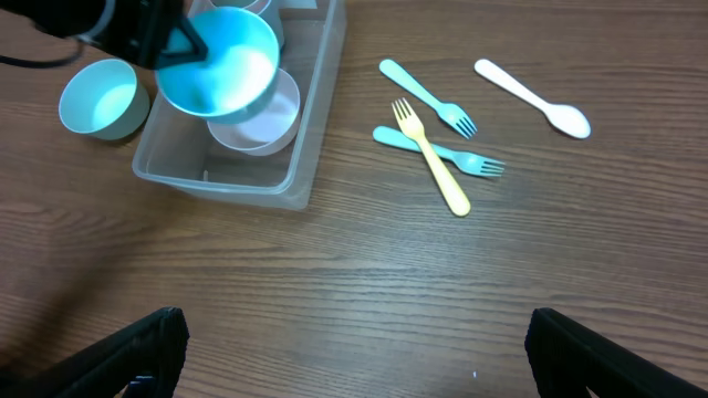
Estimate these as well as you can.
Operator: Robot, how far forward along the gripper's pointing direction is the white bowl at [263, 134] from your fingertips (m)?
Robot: Around 0.400 m forward.
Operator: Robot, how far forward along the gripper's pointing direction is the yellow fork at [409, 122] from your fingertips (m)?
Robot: Around 0.365 m forward.
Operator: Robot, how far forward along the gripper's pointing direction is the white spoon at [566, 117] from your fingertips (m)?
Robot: Around 0.342 m forward.
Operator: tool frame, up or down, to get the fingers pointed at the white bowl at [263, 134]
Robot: Shift down.
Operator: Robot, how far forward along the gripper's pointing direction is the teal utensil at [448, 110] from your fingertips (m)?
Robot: Around 0.372 m forward.
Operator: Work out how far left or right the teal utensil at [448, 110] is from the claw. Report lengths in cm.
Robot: Close to 11.7 cm right.
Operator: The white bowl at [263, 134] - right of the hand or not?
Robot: no
